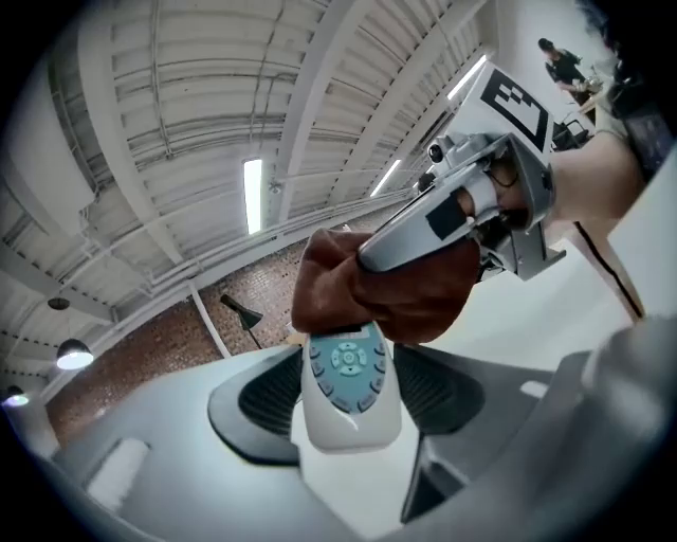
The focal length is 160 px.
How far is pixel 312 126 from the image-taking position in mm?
1862

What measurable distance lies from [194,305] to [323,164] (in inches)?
136.55

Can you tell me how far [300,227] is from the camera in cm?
352.1

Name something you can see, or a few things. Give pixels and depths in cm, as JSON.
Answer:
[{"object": "remote", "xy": [346, 386], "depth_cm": 6.7}, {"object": "cloth", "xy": [394, 288], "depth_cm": 9.2}]

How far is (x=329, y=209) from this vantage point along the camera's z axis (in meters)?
3.570

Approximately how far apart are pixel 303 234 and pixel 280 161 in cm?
175.9

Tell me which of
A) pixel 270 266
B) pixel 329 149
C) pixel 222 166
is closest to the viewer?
pixel 222 166

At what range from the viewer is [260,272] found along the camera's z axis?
2887 mm

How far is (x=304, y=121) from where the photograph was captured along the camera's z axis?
1468mm

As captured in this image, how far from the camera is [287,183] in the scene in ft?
7.171

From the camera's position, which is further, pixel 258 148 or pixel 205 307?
pixel 205 307

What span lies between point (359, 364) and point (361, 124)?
11.457 feet

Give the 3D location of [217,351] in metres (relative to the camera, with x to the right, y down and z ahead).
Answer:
(-2.014, 1.354, 2.050)

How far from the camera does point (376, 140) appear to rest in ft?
8.469

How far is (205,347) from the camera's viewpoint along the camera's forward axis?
199.4cm

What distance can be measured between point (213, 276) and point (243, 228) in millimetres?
1078

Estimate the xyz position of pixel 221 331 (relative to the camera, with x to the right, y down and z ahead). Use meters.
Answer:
(-1.985, 1.048, 2.196)

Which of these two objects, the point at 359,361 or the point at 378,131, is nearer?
the point at 359,361
